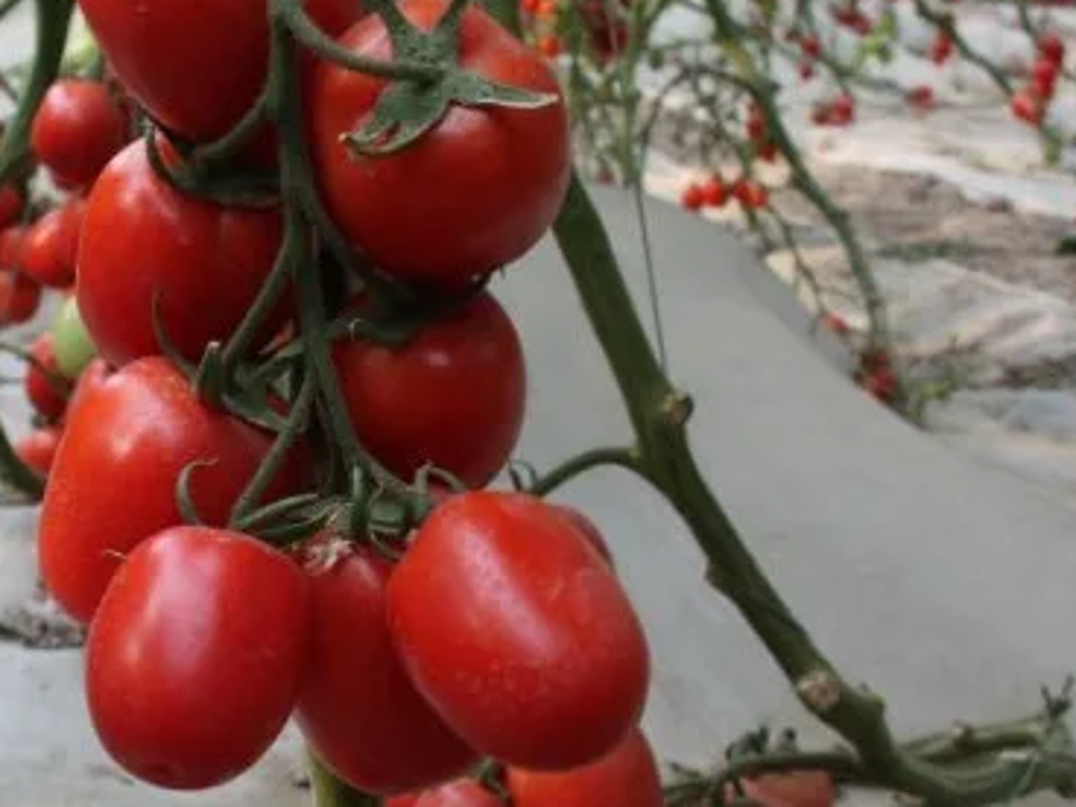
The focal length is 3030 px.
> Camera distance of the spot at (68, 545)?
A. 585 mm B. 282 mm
A
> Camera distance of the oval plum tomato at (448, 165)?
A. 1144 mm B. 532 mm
B
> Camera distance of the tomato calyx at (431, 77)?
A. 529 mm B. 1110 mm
A
